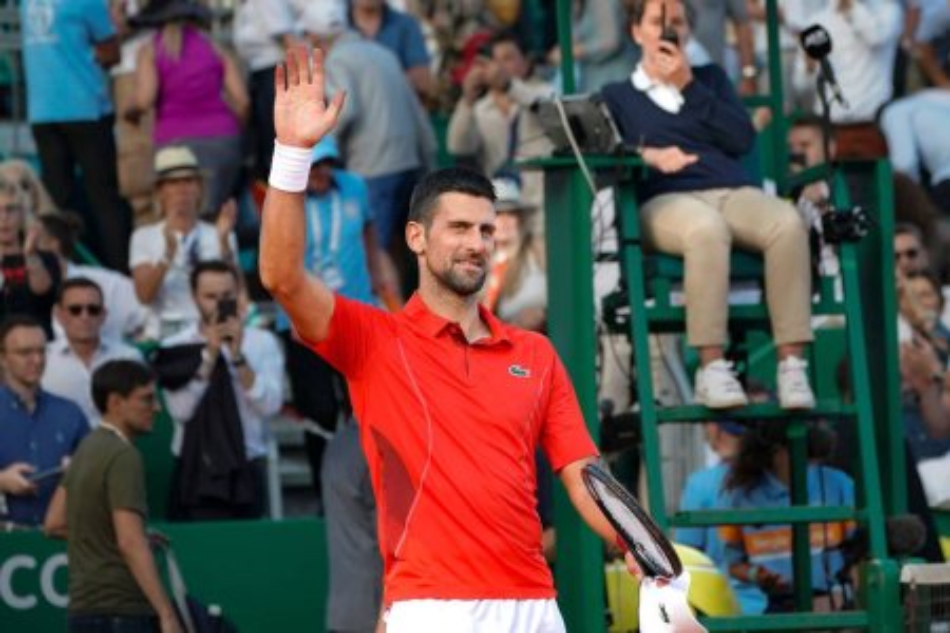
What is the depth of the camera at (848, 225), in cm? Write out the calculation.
Edges: (821, 224), (870, 224)
Real size: about 20.3 cm
Apparent size = 870 - 821 = 49 px
Focal length: about 2820 px
Depth = focal length * real size / apparent size = 2820 * 20.3 / 49 = 1168.3 cm
